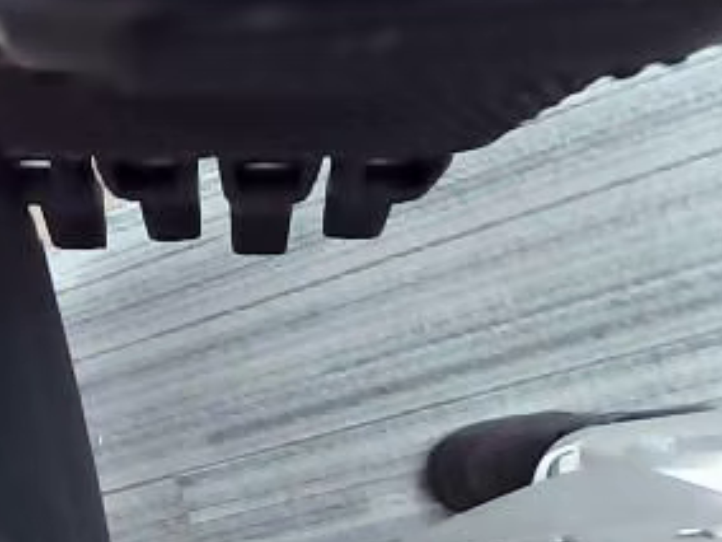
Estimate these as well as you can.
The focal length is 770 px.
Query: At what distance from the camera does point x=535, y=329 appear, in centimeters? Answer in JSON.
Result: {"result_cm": 59.0}
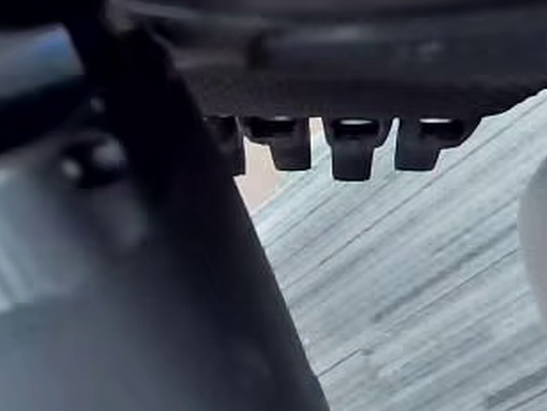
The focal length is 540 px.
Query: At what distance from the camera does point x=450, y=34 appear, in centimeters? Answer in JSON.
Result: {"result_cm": 5.9}
